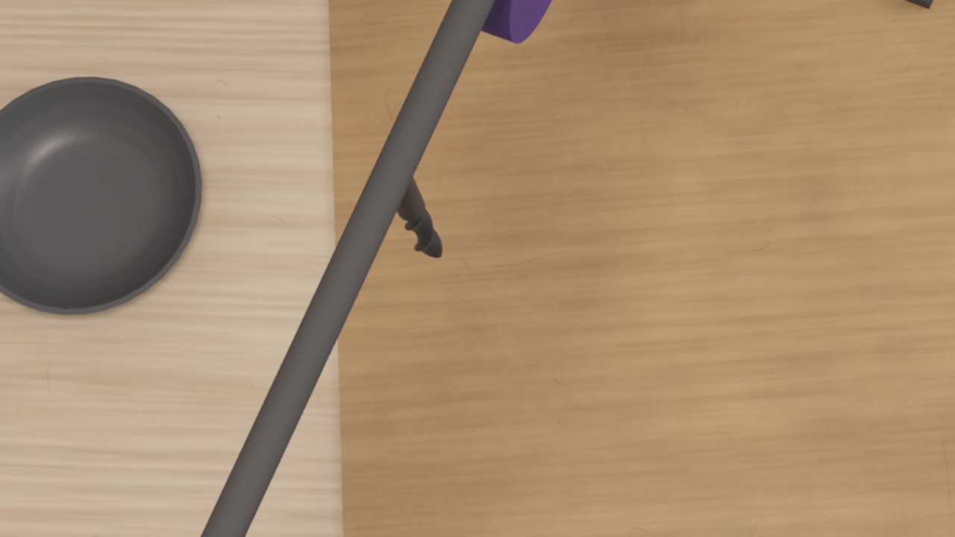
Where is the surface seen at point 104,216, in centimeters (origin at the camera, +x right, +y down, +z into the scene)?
(-17.7, -2.5, 179.0)

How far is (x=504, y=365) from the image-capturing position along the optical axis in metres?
1.747

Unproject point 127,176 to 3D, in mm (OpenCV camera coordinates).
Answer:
(-166, -44, 1794)

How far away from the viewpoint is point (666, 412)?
173.1cm

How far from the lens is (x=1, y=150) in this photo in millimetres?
1795

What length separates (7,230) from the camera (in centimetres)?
179.1

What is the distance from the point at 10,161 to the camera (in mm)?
1798

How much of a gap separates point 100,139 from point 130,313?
8.7 centimetres

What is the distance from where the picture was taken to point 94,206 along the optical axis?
1792mm

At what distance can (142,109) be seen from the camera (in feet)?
5.869

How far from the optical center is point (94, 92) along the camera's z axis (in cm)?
179.3

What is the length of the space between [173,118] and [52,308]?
10.7 centimetres

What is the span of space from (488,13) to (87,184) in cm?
53.0

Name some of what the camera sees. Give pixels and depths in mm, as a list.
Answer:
- bowl [92, 195]: 1794 mm
